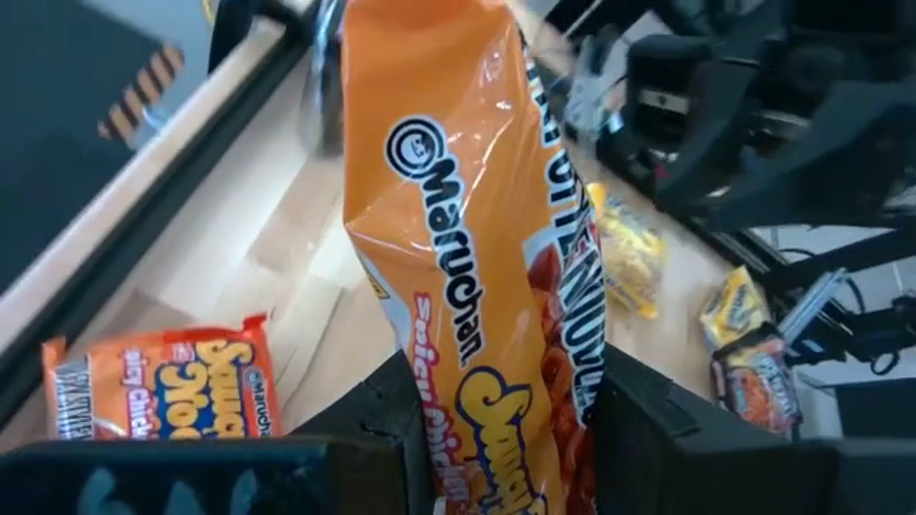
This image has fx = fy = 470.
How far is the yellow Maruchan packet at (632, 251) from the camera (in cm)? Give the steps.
Real size ≈ 13.6 cm
Edge pixels: (623, 202), (644, 316)
Apparent size = sqrt((644 - 623)^2 + (316 - 202)^2) = 116 px
Depth = focal length * real size / apparent size = 470 * 13.6 / 116 = 55.1 cm
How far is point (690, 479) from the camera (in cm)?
5.3
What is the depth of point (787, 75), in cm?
20.2
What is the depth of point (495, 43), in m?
0.07
